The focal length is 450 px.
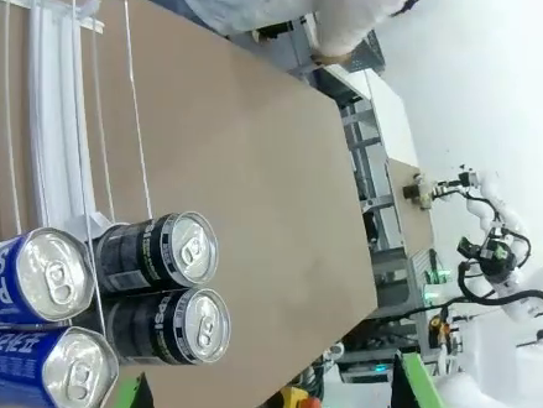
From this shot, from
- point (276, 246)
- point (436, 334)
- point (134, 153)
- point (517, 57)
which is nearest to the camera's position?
point (134, 153)

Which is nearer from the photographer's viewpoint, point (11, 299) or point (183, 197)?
point (11, 299)

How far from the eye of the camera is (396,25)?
16.059 feet

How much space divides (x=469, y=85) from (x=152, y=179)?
15.560ft

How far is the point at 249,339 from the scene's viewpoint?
0.618 metres

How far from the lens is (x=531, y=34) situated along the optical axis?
13.469ft

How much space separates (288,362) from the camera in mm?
701

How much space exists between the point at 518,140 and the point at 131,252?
4.747 meters

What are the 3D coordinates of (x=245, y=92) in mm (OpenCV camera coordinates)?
(-45, -200, 779)

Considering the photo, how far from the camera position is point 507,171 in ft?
13.793

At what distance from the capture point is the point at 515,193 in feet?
13.617

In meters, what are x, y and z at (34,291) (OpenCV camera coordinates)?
(-0.120, 0.042, 0.200)

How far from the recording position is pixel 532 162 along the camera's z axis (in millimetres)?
4078

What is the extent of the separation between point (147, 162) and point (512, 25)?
198.76 inches

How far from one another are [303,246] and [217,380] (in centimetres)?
37.1

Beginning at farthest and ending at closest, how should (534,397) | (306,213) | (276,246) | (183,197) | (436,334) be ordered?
(534,397) → (436,334) → (306,213) → (276,246) → (183,197)

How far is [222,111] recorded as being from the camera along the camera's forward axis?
27.23 inches

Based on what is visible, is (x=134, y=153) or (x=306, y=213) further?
(x=306, y=213)

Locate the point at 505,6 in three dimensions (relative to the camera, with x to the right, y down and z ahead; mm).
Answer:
(2608, -2277, 4244)

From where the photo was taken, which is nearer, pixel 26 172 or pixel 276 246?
pixel 26 172

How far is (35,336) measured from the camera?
21.0cm

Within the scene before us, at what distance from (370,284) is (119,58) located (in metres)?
0.906

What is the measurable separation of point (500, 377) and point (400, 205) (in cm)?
123.0
